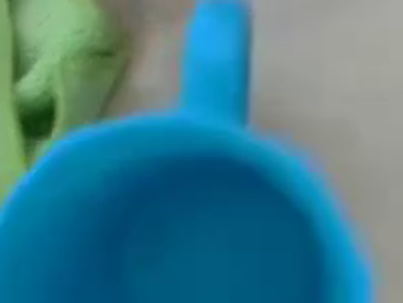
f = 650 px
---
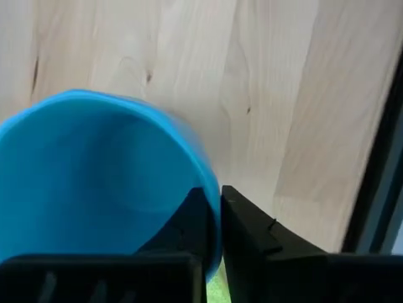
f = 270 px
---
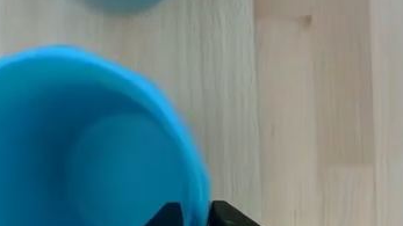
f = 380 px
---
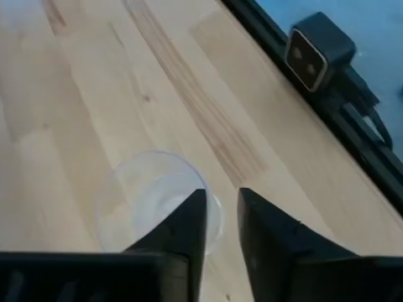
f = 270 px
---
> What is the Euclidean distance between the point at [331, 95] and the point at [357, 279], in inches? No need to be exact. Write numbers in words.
nine inches
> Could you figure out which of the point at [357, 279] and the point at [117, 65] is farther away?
the point at [117, 65]
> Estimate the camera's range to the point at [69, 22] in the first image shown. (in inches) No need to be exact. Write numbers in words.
nine inches
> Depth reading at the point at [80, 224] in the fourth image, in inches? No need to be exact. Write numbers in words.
ten inches
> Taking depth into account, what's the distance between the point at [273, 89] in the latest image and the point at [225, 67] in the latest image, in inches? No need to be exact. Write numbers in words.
two inches
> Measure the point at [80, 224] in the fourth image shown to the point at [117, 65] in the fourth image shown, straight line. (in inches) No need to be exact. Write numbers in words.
seven inches
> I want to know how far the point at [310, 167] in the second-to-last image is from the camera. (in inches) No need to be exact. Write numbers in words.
thirteen inches
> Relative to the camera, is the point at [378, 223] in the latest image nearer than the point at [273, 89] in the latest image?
yes
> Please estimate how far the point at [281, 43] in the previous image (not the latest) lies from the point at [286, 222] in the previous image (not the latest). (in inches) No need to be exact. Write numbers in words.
six inches
